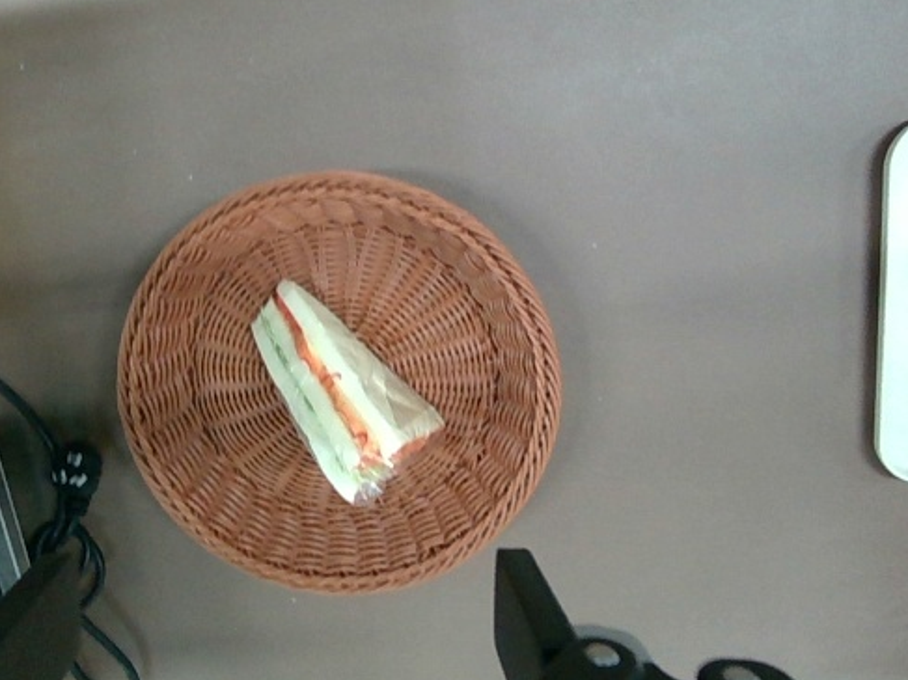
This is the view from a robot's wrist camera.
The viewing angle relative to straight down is 15°.
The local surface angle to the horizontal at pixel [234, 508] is 46°.
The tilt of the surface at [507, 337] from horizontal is 51°.
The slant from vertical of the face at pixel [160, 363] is 39°.
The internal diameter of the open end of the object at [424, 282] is 0.264 m.
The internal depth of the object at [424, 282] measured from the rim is 0.046 m.
